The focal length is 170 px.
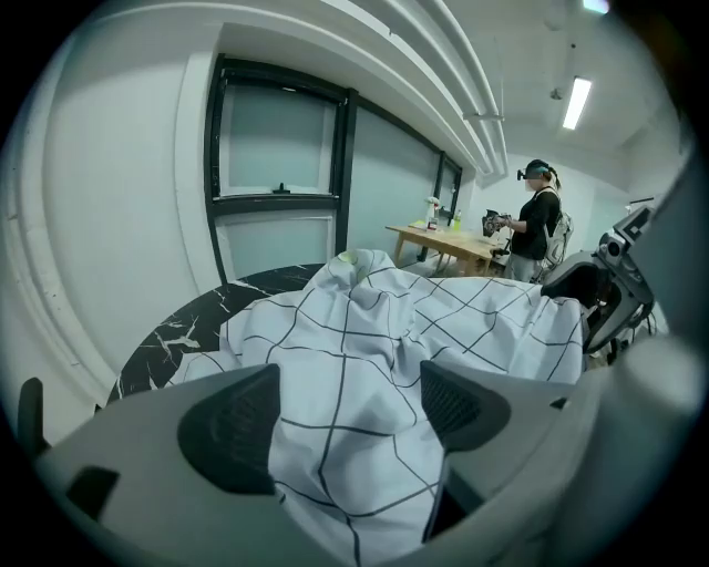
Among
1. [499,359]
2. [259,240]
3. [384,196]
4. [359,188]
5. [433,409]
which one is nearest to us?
[433,409]

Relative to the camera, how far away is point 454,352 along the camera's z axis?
165 mm

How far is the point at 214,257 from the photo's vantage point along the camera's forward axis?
0.798 meters

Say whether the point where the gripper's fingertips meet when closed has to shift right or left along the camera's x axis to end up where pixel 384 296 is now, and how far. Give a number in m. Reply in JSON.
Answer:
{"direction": "right", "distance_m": 0.035}

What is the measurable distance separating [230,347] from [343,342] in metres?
0.153

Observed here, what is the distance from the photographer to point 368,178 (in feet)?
4.386

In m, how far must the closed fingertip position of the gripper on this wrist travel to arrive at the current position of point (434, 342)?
0.120

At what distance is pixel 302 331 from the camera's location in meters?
0.180

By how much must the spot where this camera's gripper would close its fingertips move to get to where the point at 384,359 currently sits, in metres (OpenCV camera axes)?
(0.027, 0.034, 0.063)

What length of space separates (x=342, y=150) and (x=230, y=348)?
1.341 metres

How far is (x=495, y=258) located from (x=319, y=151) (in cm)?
381.4

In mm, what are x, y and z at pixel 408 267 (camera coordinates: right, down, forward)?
(785, -189, 2324)

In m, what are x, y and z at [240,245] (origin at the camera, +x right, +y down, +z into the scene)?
(-0.718, -0.226, 0.940)

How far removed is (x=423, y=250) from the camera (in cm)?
251.0

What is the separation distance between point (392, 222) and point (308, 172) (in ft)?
3.508

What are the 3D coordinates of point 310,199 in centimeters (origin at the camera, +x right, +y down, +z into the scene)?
(-29.8, -56.6, 108.5)

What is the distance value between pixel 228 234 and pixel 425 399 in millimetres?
1172

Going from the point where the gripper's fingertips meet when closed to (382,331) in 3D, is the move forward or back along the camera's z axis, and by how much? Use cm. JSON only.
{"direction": "forward", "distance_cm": 7.9}

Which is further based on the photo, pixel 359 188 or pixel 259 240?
pixel 359 188

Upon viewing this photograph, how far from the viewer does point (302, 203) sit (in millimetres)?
1061

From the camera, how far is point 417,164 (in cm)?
167.7

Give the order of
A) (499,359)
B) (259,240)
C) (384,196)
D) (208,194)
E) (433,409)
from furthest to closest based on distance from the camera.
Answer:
(384,196)
(259,240)
(208,194)
(499,359)
(433,409)

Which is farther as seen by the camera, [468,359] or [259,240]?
[259,240]

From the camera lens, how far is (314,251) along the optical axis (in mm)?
1335

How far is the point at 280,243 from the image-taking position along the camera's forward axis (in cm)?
111.6

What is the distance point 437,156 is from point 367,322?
2.716 metres

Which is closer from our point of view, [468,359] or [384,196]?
[468,359]
